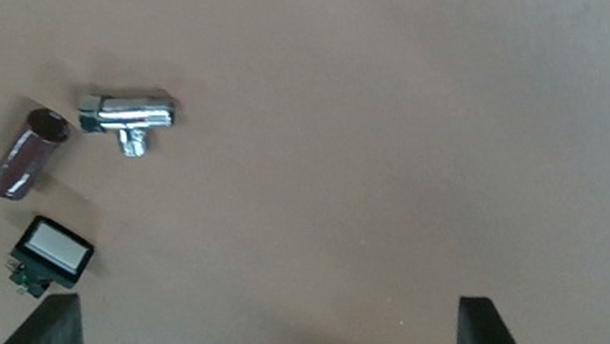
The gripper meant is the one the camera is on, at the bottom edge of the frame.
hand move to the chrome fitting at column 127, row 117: 10.6 cm left / 2.4 cm up / 24.3 cm forward
